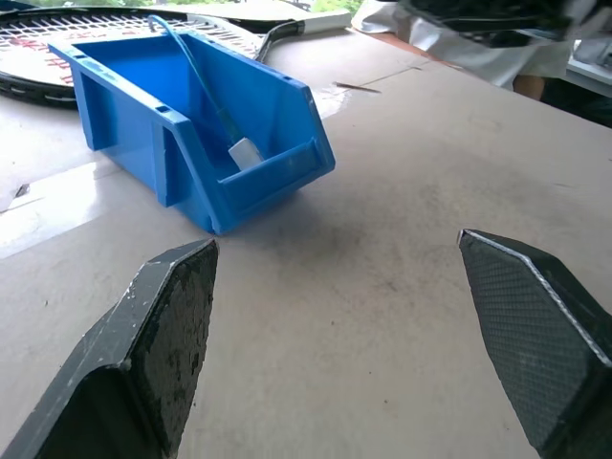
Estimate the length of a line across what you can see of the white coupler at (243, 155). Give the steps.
Physical size ≈ 1.8 cm
Edge pixels: (234, 161), (255, 148)
Size in pixels = √((255 - 234)² + (161 - 148)²) = 25 px
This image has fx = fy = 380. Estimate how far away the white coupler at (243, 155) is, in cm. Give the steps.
Distance = focal length × physical size / size in pixels = 380 × 1.8 / 25 = 27.4 cm
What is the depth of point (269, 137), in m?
0.271
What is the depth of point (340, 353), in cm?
18.4
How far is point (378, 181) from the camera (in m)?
0.310
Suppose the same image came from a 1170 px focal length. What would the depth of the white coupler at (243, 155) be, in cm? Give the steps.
Distance = focal length × physical size / size in pixels = 1170 × 1.8 / 25 = 84.2 cm
